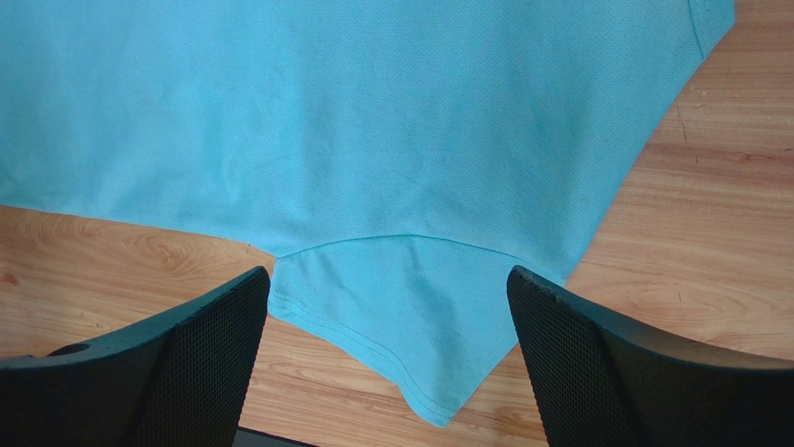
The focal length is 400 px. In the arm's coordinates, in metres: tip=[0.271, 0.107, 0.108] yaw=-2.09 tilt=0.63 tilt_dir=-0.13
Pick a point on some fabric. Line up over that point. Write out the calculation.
Fabric: pixel (395, 138)
Spot straight below the gripper: (435, 203)
Gap right in the image ≈ -0.025 m
Gap up in the image ≈ 0.038 m
Image right, in the arm's axes = (cos(yaw), sin(yaw)) = (cos(-2.09), sin(-2.09)) = (-0.496, -0.868)
Image up, in the arm's axes = (-sin(yaw), cos(yaw)) = (0.868, -0.496)
Move = gap right * image right + gap up * image up = -0.025 * (-0.496, -0.868) + 0.038 * (0.868, -0.496) = (0.045, 0.003) m
New position = tip + move = (0.271, 0.107) + (0.045, 0.003) = (0.316, 0.110) m
Distance to move = sqrt(0.045^2 + 0.003^2) = 0.045 m
Lined up before moving (within 0.02 m)? 0.045 >= 0.02, so no
